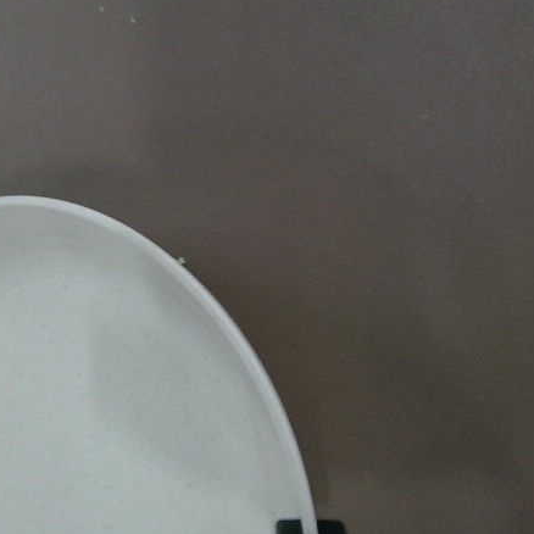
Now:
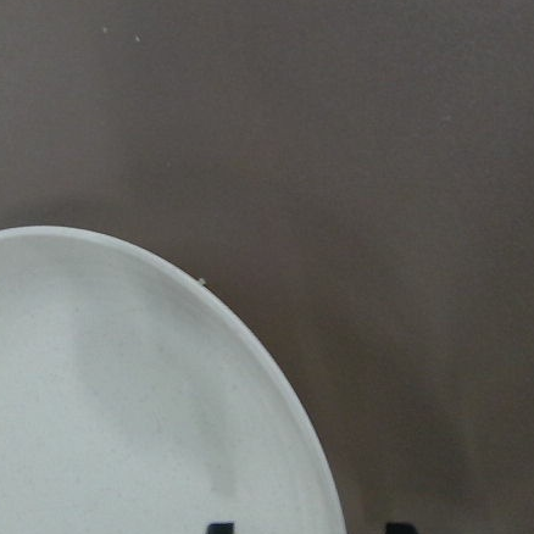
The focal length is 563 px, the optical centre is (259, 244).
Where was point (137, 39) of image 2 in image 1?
[132, 20]
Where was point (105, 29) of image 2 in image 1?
[102, 9]
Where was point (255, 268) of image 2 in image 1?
[234, 251]
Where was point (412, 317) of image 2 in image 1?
[380, 306]
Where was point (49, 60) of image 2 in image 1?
[46, 35]
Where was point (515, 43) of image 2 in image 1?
[494, 47]
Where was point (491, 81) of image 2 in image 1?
[470, 82]
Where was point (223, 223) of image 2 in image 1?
[206, 205]
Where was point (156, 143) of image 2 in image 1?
[146, 123]
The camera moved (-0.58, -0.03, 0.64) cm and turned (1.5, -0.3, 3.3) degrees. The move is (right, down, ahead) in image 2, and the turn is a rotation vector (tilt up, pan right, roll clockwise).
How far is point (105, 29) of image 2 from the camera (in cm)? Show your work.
Match in image 1: (102, 9)
Lens distortion: small
Without the rotation = (102, 9) rotated by (-1.5, 0.3, -3.3) degrees = (94, 36)
Parallax in x = 94 − 105 = -11 px
Pixels from centre = 94 − 259 = -165 px
Depth = (focal length × move right − pixels from centre × move ahead) ÷ parallax = (563 × (-0.58) − (-165) × 0.64) ÷ (-11) = (-326.54 − (-105.6)) ÷ (-11) = -220.94 ÷ (-11) = 20.1 cm
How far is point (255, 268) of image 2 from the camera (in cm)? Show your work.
Match in image 1: (234, 251)
Lens distortion: small
Without the rotation = (234, 251) rotated by (-1.5, 0.3, -3.3) degrees = (238, 267)
Parallax in x = 238 − 255 = -17 px
Pixels from centre = 238 − 259 = -21 px
Depth = (focal length × move right − pixels from centre × move ahead) ÷ parallax = (563 × (-0.58) − (-21) × 0.64) ÷ (-17) = (-326.54 − (-13.44)) ÷ (-17) = -313.1 ÷ (-17) = 18.4 cm
